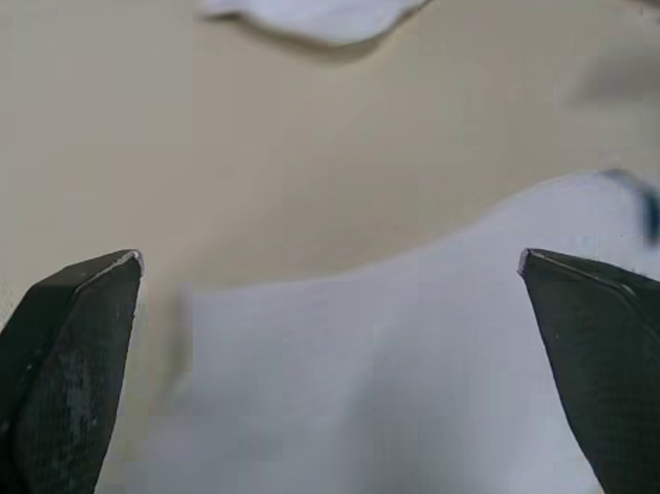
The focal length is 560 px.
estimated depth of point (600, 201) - 0.222m
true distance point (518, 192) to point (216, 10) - 0.157m
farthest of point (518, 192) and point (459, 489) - point (518, 192)
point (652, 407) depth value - 0.072m
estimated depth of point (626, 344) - 0.076m
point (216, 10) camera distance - 0.249m
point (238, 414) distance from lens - 0.145m
